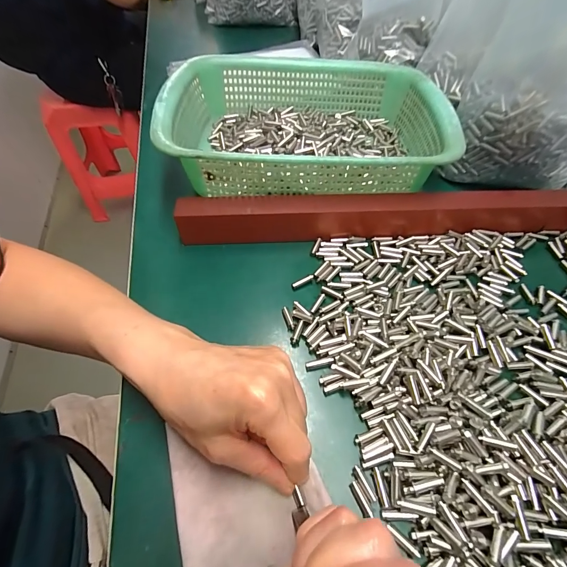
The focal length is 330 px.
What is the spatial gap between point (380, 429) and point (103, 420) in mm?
342

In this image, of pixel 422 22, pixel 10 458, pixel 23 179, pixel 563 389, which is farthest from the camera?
pixel 23 179

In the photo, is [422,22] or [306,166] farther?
[422,22]

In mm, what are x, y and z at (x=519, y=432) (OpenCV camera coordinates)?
(155, 97, 206)

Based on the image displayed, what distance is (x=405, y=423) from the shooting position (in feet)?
0.699

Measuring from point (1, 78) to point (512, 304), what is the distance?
155.8 cm

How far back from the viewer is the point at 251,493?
20.1cm

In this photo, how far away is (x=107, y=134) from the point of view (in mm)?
1506

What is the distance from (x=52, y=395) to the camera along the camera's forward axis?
1.464 feet

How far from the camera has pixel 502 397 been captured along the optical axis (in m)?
0.227

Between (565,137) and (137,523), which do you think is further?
(565,137)

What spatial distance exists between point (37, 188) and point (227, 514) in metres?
1.591

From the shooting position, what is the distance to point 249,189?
0.331 m

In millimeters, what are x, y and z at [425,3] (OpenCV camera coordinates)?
(183, -357, 410)

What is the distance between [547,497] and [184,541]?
211 mm

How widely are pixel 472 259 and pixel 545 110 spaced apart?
164 mm

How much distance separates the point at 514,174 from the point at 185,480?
0.412 meters

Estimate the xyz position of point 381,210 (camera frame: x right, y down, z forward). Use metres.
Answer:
(0.093, -0.069, 0.305)

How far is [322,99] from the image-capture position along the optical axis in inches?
17.36

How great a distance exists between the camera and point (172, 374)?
19.1cm

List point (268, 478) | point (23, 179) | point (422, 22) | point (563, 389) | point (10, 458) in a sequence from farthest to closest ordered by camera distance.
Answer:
1. point (23, 179)
2. point (422, 22)
3. point (10, 458)
4. point (563, 389)
5. point (268, 478)

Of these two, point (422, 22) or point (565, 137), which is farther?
point (422, 22)

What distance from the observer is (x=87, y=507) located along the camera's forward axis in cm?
34.2
